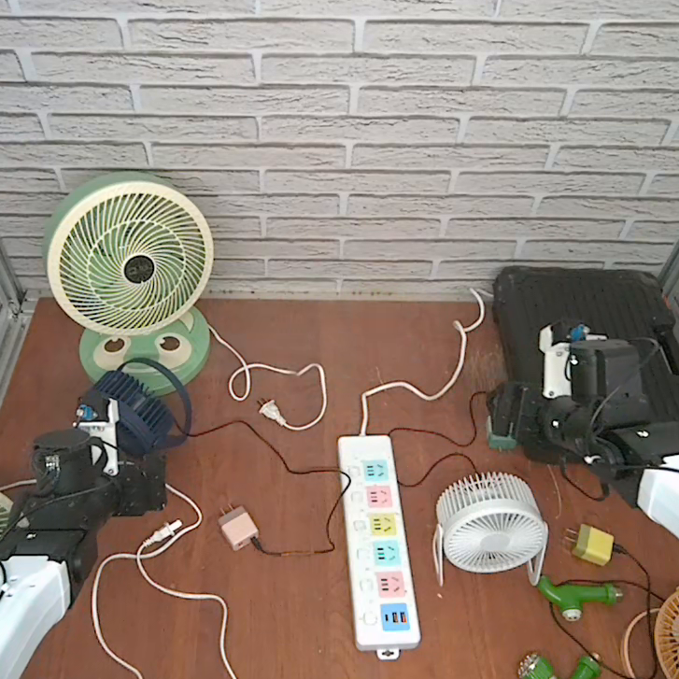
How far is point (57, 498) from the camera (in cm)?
66.5
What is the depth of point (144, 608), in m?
0.88
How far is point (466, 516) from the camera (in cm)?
82.5
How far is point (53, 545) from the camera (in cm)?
61.9
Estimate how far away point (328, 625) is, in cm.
86.6
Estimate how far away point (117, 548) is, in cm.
93.5
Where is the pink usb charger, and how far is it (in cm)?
(237, 524), 92.7 cm
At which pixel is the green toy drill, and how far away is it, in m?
(530, 674), 0.801 m
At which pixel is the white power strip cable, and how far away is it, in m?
(470, 329), 1.182 m
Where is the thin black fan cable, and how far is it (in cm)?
(219, 428), 102.0 cm
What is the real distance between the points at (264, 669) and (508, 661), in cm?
30.2
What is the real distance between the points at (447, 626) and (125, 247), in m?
0.65
